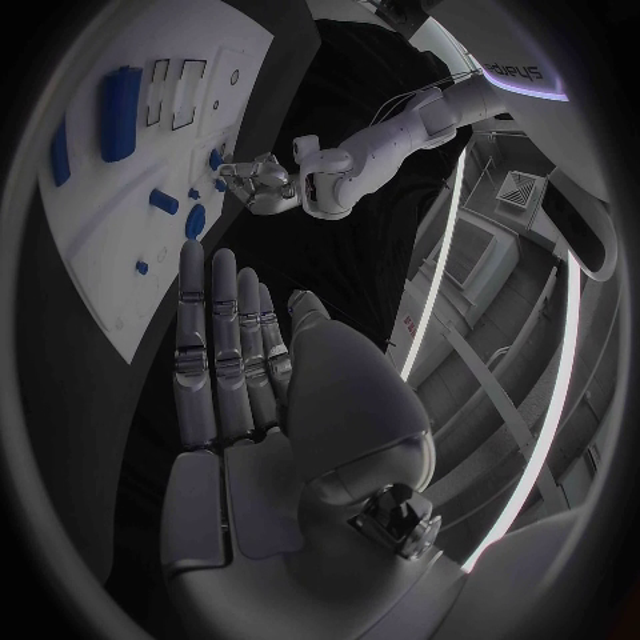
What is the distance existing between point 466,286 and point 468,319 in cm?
34.7

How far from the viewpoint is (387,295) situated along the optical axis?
1263 mm

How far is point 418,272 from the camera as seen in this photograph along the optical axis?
8.662ft

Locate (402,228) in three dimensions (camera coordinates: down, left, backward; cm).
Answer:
(-51.3, -61.3, -112.1)

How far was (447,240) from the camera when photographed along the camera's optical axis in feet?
4.768

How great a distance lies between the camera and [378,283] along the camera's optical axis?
3.954ft

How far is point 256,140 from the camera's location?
16.28 inches

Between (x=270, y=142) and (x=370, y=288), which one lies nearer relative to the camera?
(x=270, y=142)

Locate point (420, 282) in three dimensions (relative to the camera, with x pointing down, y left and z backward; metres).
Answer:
(-0.477, -1.667, -2.534)

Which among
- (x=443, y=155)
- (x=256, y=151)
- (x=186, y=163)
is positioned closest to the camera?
(x=186, y=163)

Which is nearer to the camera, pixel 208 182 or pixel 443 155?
pixel 208 182

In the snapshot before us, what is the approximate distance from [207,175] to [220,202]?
141mm

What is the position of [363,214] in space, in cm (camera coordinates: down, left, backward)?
(-52.0, -29.8, -101.2)

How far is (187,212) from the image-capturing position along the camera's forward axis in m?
0.252

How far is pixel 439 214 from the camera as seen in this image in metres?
2.446

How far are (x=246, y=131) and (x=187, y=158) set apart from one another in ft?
0.722

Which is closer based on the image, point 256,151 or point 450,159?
point 256,151

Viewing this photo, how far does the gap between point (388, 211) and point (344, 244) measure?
0.368 m

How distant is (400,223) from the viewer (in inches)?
43.49

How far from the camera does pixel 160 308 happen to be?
281 millimetres

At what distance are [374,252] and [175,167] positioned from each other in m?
1.129

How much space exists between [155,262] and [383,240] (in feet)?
3.917

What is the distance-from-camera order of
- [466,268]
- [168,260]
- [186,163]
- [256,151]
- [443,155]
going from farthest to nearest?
[466,268], [443,155], [256,151], [168,260], [186,163]
